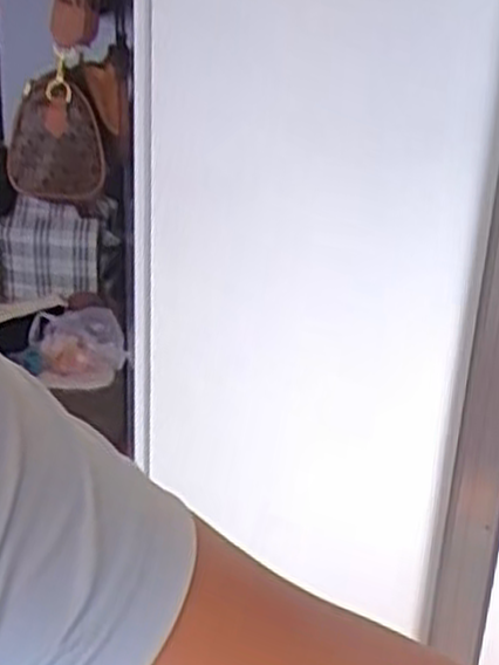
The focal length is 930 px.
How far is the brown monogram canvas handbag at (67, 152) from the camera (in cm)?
120.6
